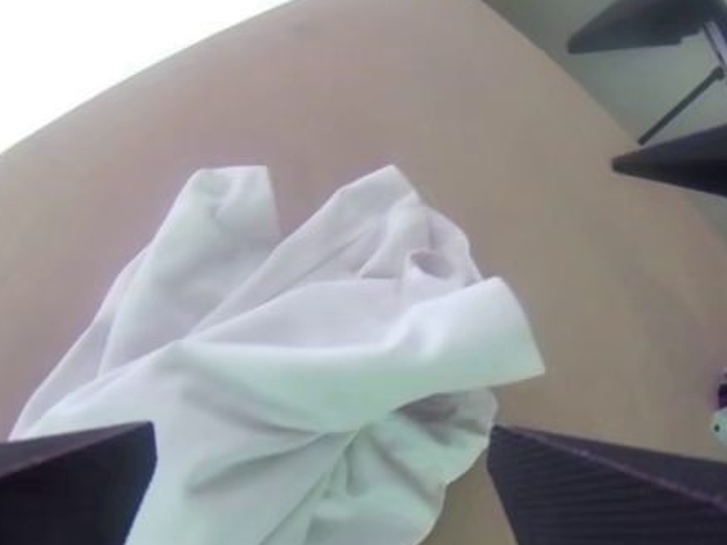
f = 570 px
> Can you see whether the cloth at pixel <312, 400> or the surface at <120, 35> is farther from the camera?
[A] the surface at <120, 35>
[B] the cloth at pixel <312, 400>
A
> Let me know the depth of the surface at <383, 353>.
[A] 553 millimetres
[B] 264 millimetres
B
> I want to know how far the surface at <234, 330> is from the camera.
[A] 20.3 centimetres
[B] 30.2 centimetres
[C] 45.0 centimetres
B
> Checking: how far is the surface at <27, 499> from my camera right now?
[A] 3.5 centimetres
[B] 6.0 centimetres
B
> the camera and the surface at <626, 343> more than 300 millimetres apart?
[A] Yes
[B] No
A
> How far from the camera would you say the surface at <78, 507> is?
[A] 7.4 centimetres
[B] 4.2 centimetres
A
